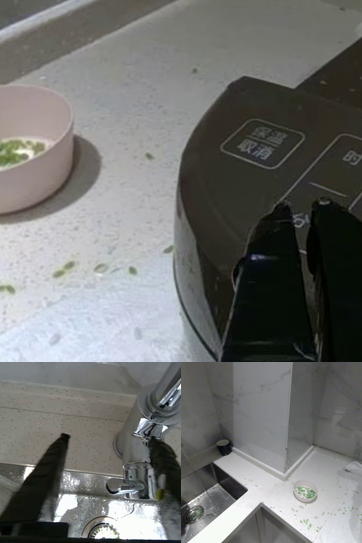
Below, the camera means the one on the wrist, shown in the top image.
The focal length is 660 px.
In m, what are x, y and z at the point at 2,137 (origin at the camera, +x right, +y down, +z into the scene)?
(-0.145, -0.034, 0.570)

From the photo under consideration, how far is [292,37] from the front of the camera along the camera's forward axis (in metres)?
0.695

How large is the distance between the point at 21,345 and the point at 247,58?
383mm

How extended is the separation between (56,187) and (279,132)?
1.101ft

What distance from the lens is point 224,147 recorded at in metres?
0.202

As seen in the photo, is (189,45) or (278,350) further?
(189,45)

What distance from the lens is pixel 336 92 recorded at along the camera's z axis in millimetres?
280

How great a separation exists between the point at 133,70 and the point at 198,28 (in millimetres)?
103

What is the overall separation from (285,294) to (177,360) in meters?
0.279

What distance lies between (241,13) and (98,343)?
47.3 centimetres

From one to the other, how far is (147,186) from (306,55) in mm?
247

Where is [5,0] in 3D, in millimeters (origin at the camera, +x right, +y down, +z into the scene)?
(-157, -162, 645)

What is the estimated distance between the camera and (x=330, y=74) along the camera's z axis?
296 millimetres

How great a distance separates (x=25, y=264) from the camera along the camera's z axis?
0.456 meters

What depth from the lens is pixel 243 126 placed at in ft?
0.676

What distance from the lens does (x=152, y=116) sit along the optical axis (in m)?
0.595

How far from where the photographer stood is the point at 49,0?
68.1 centimetres

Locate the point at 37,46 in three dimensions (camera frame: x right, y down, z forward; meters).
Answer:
(-0.135, -0.126, 0.669)

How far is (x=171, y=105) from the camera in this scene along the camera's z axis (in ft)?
1.994
